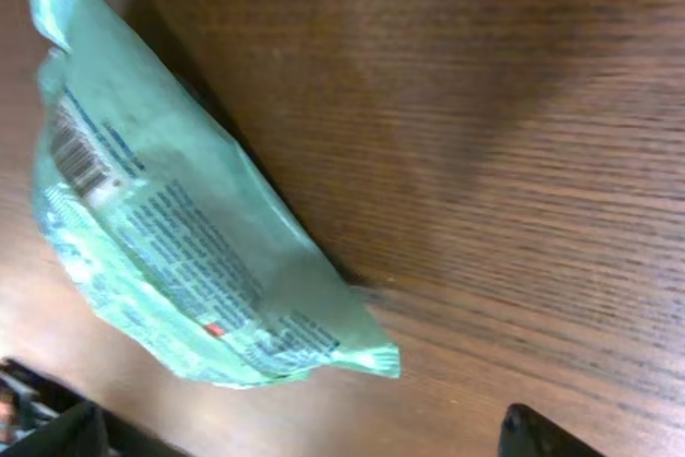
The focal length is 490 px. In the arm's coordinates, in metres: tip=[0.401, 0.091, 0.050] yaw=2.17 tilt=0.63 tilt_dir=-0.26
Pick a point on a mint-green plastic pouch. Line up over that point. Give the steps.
Mint-green plastic pouch: at (162, 254)
Spot straight below the gripper: (405, 241)
Offset right in the image ≈ -0.045 m
Offset up in the image ≈ 0.011 m, after correcting for the viewing angle (in raw pixels, the point is below the landing spot)
Image right, in the arm's axes = (cos(yaw), sin(yaw)) = (cos(2.17), sin(2.17)) = (-0.564, 0.826)
Image up, in the arm's axes = (-sin(yaw), cos(yaw)) = (-0.826, -0.564)
Move = offset right × image right + offset up × image up = -0.045 × (-0.564, 0.826) + 0.011 × (-0.826, -0.564) = (0.016, -0.043) m
Goal = tip + move = (0.401, 0.091) + (0.016, -0.043) = (0.417, 0.048) m
Length of the move = √(0.016² + (-0.043)²) = 0.046 m
Lined up to begin with (within 0.02 m)? 0.046 ≥ 0.02, so no
